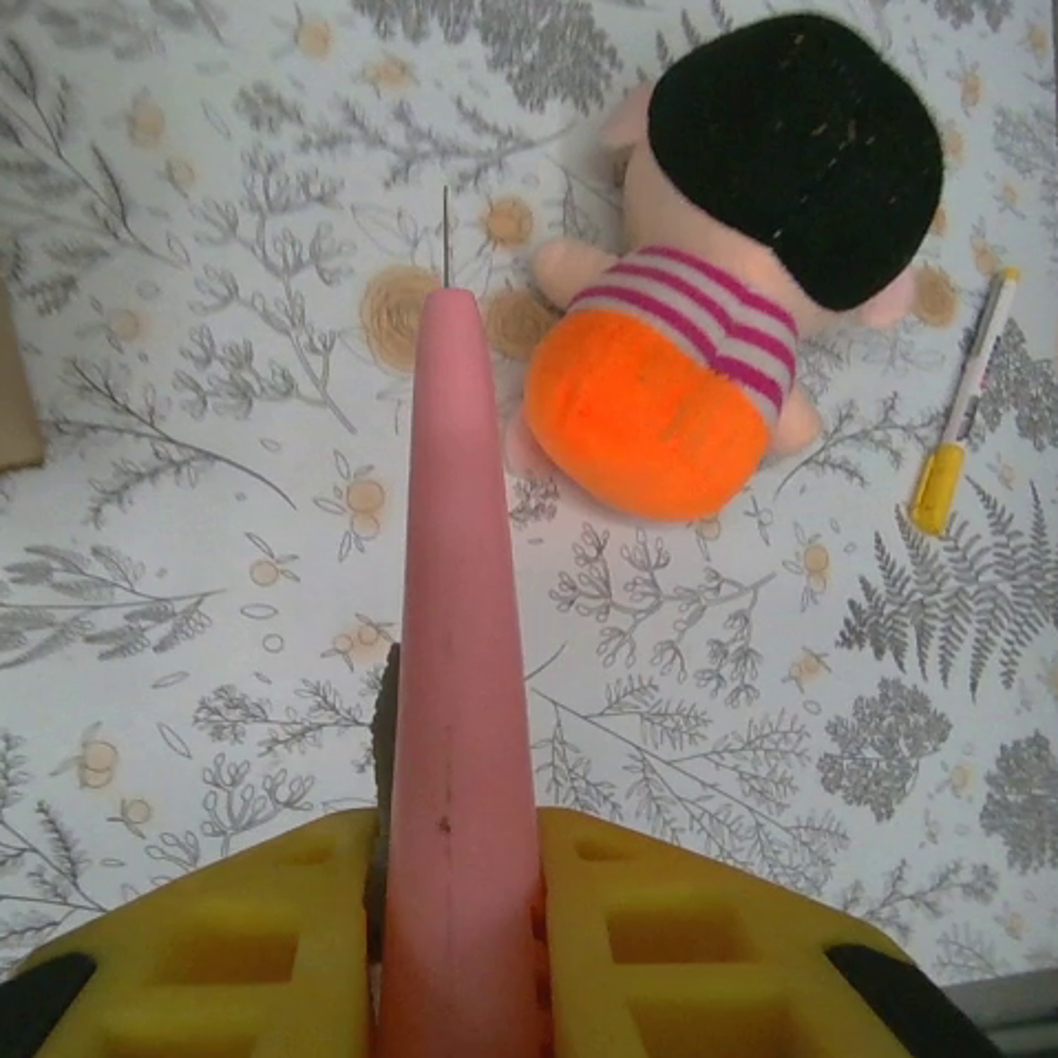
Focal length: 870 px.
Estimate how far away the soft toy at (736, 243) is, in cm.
27.4
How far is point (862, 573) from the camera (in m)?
0.369
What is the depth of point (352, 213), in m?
0.301
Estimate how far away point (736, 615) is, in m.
0.344
